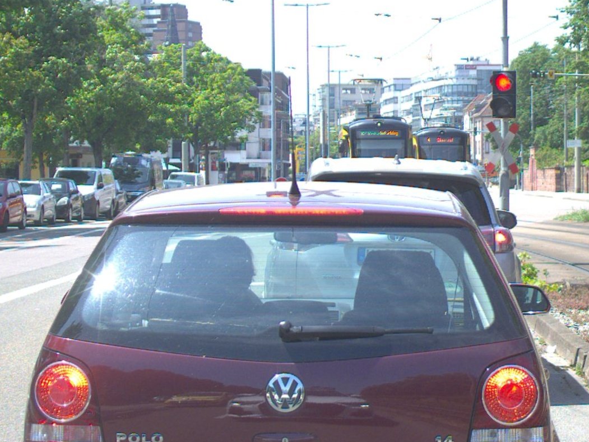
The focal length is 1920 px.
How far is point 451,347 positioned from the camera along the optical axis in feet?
17.2

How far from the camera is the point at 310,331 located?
5397 millimetres

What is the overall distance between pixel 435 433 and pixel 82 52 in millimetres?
68145

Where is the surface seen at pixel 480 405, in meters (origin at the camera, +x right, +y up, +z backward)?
(0.51, -0.50, -5.27)

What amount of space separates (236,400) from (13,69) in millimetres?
58759

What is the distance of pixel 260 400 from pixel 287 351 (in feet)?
0.52

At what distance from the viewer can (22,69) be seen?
6375cm

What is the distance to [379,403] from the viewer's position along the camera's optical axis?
525cm

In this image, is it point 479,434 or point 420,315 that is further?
point 420,315

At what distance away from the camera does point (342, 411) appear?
5.23 m

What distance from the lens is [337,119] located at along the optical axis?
68.4 metres

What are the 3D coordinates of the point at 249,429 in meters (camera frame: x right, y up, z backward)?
(-0.12, -0.56, -5.24)

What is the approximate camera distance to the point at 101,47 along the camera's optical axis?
242 ft

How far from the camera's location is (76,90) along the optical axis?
240 feet

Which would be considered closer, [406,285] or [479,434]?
[479,434]

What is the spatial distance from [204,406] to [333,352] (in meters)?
0.38

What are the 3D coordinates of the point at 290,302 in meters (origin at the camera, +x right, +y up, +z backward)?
(-0.01, -0.22, -5.24)

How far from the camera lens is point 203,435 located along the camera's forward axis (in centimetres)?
522

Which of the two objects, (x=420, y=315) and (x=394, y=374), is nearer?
(x=394, y=374)

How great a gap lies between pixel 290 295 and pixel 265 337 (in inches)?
24.1

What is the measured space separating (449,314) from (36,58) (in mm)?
59579
